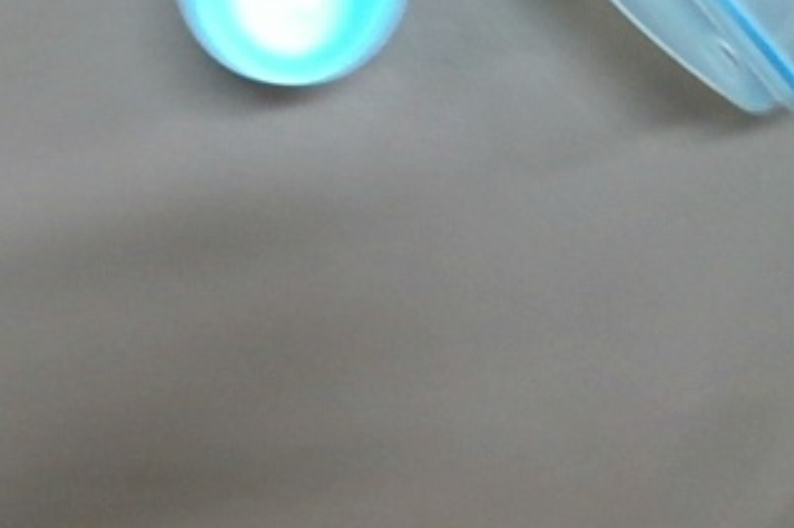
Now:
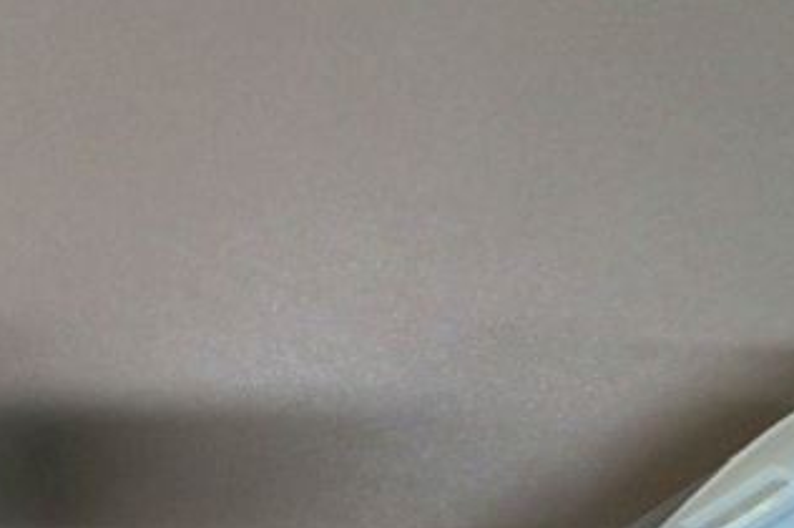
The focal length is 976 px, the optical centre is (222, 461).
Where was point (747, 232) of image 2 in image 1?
out of view
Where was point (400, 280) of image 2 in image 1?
out of view
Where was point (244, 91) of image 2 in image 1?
out of view
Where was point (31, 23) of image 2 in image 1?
out of view
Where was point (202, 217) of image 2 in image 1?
out of view
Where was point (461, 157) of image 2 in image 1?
out of view
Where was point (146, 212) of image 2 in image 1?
out of view
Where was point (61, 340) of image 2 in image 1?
out of view
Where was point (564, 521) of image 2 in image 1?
out of view
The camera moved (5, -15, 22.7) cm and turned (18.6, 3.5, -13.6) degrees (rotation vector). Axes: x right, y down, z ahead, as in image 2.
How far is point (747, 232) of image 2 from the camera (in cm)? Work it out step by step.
In image 1: out of view, so can't triangulate
Depth by eye: about 22.0 cm
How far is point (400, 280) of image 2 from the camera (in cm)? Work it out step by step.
In image 1: out of view, so can't triangulate
Depth by eye: about 22.4 cm
